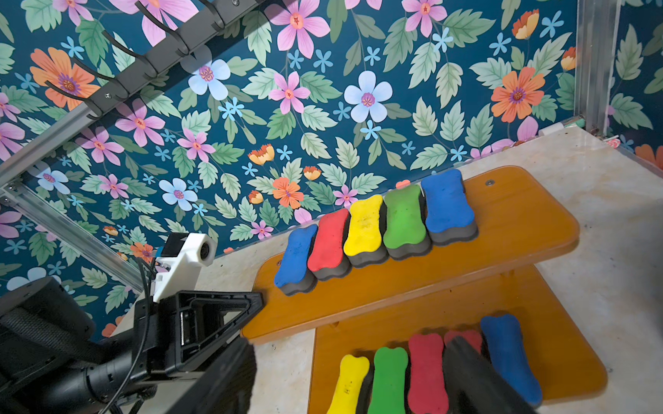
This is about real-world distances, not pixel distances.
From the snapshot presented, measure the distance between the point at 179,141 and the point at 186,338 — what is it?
1.537 feet

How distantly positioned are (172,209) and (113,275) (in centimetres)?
33.7

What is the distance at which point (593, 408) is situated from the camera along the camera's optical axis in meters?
0.208

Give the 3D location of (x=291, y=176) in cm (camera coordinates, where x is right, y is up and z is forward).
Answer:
(-8.9, 6.6, 59.2)

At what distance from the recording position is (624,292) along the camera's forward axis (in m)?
0.247

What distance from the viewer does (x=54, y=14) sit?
44.9 cm

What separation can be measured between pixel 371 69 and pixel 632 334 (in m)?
0.450

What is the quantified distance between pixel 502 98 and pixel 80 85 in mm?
792

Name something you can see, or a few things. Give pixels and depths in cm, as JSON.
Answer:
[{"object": "whiteboard erasers", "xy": [364, 230], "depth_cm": 23.3}, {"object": "yellow eraser", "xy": [347, 394], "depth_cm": 27.2}]

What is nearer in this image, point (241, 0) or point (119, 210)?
point (241, 0)

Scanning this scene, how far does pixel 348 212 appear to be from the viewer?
0.862ft

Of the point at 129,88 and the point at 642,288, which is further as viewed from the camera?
the point at 129,88

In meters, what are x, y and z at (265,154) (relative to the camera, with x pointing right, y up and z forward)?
(-0.141, 0.109, 0.568)

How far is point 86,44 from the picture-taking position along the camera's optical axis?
0.470 metres

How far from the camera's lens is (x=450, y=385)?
0.292 ft

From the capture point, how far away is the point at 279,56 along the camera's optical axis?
455mm

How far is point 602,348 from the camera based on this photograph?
22.8cm

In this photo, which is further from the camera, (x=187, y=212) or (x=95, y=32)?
(x=187, y=212)
